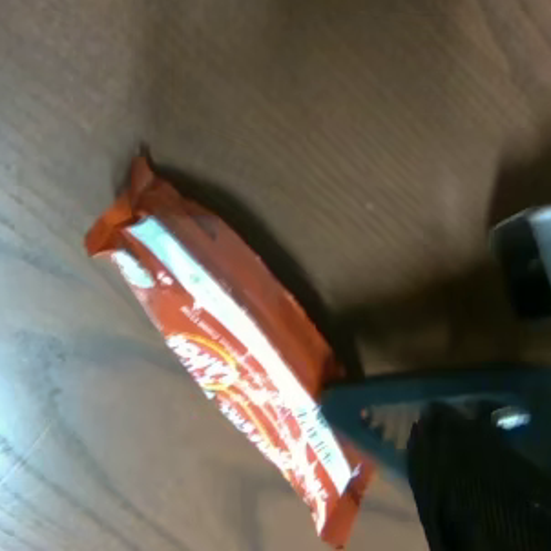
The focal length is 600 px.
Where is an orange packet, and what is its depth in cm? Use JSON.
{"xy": [245, 340], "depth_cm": 22.5}
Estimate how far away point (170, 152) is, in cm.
23.9
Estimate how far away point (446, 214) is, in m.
0.265
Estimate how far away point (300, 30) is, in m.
0.239
